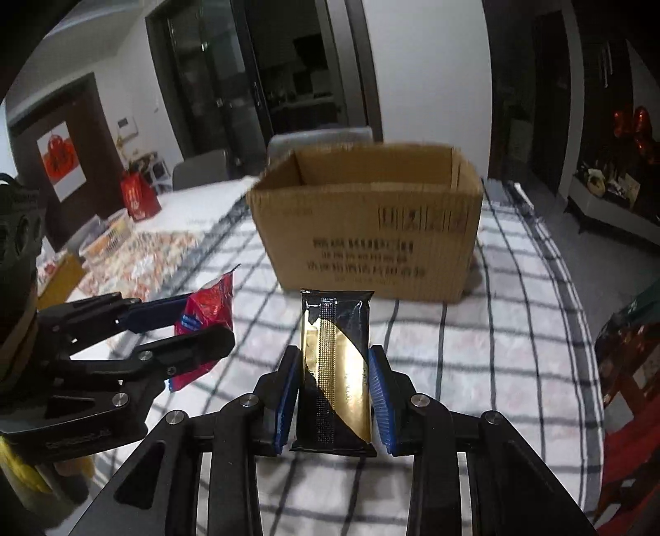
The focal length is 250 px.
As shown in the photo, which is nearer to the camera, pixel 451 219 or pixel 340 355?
pixel 340 355

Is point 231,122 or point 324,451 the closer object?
point 324,451

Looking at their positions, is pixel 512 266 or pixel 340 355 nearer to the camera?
pixel 340 355

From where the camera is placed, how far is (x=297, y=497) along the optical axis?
16.5cm

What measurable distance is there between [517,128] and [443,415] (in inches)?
140.35

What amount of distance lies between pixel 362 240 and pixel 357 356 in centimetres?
15.2

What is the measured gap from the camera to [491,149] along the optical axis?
1021mm

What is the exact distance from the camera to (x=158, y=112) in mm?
1320

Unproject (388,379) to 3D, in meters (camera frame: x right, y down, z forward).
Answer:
(0.021, 0.037, 0.093)

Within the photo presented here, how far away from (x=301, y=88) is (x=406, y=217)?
13.003 ft

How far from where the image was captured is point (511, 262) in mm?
315

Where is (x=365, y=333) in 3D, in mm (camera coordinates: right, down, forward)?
(15, 24, 122)

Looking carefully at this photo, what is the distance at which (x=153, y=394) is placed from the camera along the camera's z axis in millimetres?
77

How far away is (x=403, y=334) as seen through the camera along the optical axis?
271mm

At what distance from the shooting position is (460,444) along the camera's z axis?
0.206 feet

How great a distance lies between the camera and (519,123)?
2003 mm

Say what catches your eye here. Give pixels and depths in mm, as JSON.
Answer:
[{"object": "box", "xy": [367, 231], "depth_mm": 236}, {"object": "red packet", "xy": [206, 313], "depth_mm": 114}, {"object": "red bag", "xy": [137, 196], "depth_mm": 681}]

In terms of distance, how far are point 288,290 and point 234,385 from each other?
0.489ft
